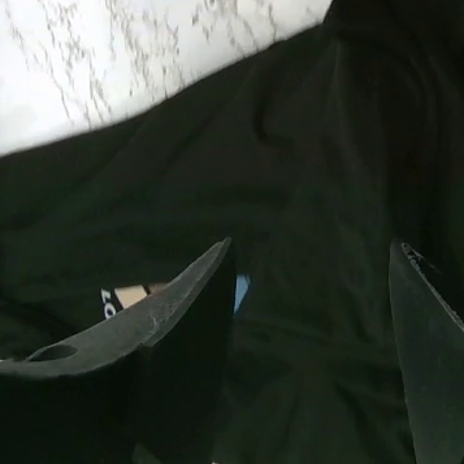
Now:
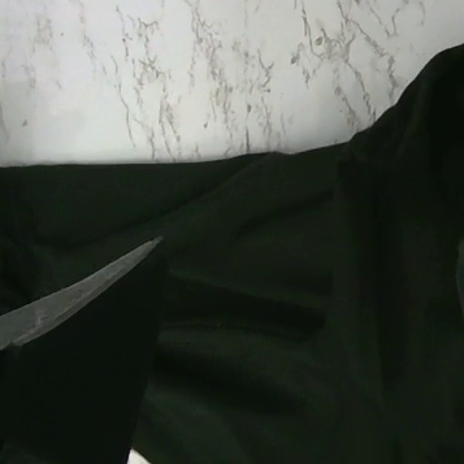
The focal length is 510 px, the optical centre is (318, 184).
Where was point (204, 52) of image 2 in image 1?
[120, 26]
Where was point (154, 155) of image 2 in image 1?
[90, 127]
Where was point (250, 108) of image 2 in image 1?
[165, 70]
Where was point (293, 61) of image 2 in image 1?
[193, 22]
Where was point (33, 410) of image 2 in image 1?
on the gripper
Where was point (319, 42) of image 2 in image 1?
[212, 1]
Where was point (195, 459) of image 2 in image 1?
hidden
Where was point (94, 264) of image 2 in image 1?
[51, 236]
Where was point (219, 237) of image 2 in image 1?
[153, 187]
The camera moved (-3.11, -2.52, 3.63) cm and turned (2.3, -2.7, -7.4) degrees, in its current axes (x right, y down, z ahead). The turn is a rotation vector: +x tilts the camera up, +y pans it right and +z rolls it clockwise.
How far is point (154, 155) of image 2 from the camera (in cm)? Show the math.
Match in image 1: (90, 127)
Lens distortion: small
With the camera's turn undone = (90, 127) rotated by (-2.3, 2.7, 7.4) degrees = (127, 122)
Shift in y = 122 - 155 = -33 px
Pixels from centre = 122 - 184 = -62 px
Depth = (focal length × move down - pixels from centre × move ahead) / shift = (510 × (-2.52) - (-62) × 3.63) / (-33) = (-1285.2 - (-225.06)) / (-33) = -1060.14 / (-33) = 32.1 cm
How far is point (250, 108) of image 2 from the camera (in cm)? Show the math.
Match in image 1: (165, 70)
Lens distortion: small
With the camera's turn undone = (165, 70) rotated by (-2.3, 2.7, 7.4) degrees = (206, 76)
Shift in x = 206 - 250 = -44 px
Pixels from centre = 206 - 318 = -112 px
Depth = (focal length × move right - pixels from centre × move ahead) / shift = (510 × (-3.11) - (-112) × 3.63) / (-44) = (-1586.1 - (-406.56)) / (-44) = -1179.54 / (-44) = 26.8 cm
